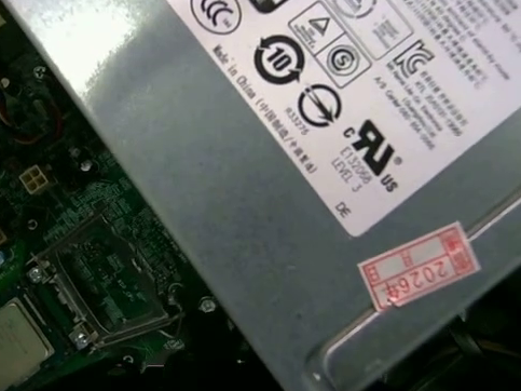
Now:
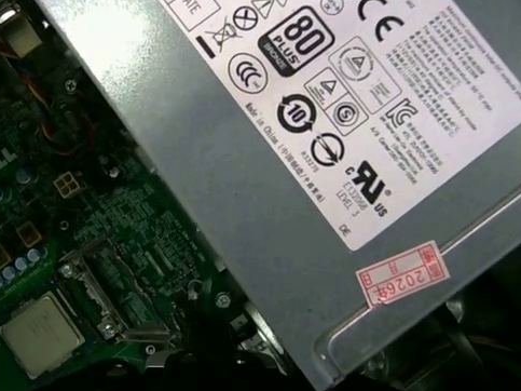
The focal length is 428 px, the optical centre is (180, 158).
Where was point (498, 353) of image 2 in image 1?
[506, 359]
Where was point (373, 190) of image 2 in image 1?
[379, 158]
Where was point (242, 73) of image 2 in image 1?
[208, 9]
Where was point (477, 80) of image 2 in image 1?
[509, 17]
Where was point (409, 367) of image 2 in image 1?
[409, 376]
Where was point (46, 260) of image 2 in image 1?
[13, 263]
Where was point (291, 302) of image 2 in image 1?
[275, 306]
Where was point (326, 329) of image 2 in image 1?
[320, 341]
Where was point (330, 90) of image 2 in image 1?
[322, 30]
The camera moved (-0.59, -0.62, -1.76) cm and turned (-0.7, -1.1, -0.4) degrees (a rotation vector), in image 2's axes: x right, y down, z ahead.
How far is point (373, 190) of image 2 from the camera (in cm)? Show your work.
In image 1: (379, 158)
Lens distortion: small
Corrected for the turn = (379, 158) rotated by (0.7, 1.1, 0.4) degrees = (389, 154)
Disparity in y = 154 - 190 = -36 px
Pixels from centre = 154 - 158 = -4 px
Depth = (focal length * move down - pixels from centre * move ahead) / disparity = (428 * (-0.62) - (-4) * (-1.76)) / (-36) = (-265.36 - 7.04) / (-36) = -272.4 / (-36) = 7.6 cm
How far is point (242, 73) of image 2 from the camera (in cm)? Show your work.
In image 1: (208, 9)
Lens distortion: small
Corrected for the turn = (208, 9) rotated by (0.7, 1.1, 0.4) degrees = (217, 3)
Disparity in y = 3 - 73 = -70 px
Pixels from centre = 3 - 158 = -155 px
Depth = (focal length * move down - pixels from centre * move ahead) / disparity = (428 * (-0.62) - (-155) * (-1.76)) / (-70) = (-265.36 - 272.8) / (-70) = -538.16 / (-70) = 7.7 cm
